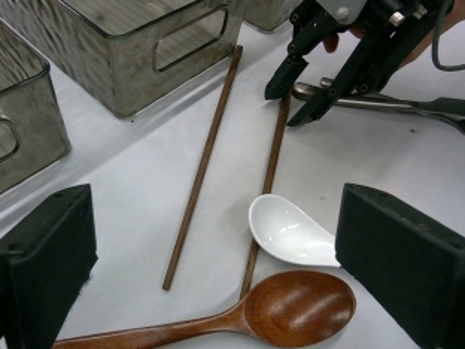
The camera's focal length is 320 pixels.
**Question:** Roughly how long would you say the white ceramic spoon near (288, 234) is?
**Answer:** 6.0cm

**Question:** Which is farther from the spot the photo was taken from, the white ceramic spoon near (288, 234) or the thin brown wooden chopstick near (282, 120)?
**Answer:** the thin brown wooden chopstick

